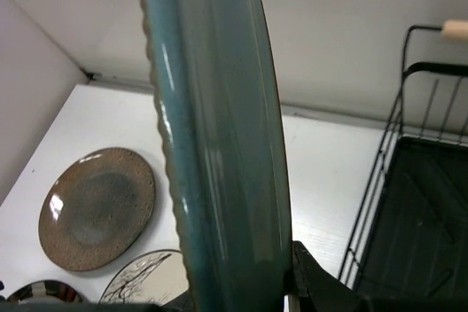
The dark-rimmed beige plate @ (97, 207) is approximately 24 centimetres in width.
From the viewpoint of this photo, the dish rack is 47 centimetres away.
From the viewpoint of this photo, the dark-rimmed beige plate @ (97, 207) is 65 centimetres away.
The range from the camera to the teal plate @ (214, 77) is 7 centimetres.
